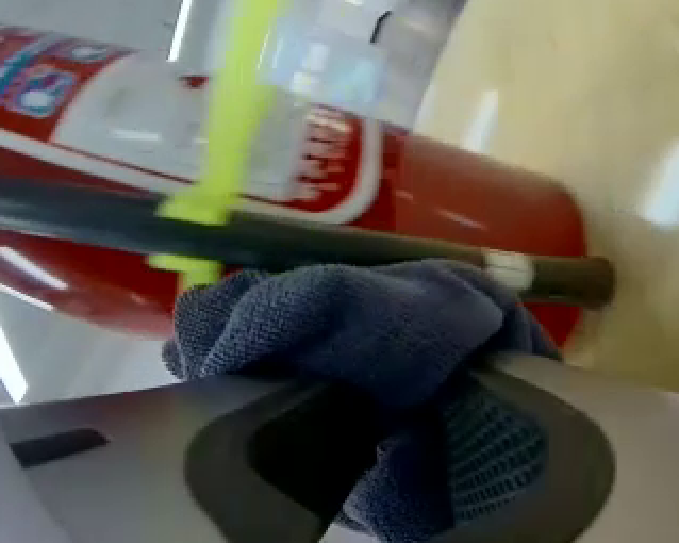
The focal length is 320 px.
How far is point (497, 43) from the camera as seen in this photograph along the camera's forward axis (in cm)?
24.0

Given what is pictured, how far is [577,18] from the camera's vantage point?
0.14m

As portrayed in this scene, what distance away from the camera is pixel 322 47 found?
429.8cm

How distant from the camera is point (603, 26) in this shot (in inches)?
4.63

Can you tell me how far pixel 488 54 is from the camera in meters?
0.25

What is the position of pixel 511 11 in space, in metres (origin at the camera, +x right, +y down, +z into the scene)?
(0.162, -0.248, 0.214)

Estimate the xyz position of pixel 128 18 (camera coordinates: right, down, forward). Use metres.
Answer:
(-3.011, -3.050, 3.163)

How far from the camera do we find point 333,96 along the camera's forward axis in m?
4.74

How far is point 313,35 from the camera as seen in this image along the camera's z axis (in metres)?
4.19

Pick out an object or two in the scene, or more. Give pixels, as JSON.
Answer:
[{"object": "yellow strap", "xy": [256, 3]}, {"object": "cloth", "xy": [369, 335]}]

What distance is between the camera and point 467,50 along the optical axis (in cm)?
29.9
